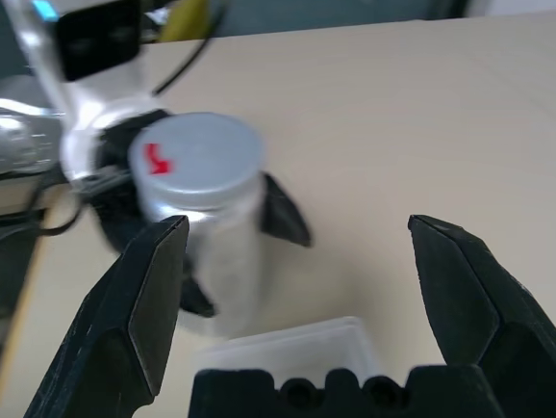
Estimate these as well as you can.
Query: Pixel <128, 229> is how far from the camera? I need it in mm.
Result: 172 mm.
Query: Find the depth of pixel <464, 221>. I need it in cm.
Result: 34.6 cm.
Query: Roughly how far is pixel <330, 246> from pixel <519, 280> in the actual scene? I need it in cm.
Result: 14.9 cm.
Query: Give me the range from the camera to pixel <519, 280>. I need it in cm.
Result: 29.8 cm.
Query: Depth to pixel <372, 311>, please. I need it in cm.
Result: 27.8 cm.
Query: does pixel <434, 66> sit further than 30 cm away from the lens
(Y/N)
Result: Y.
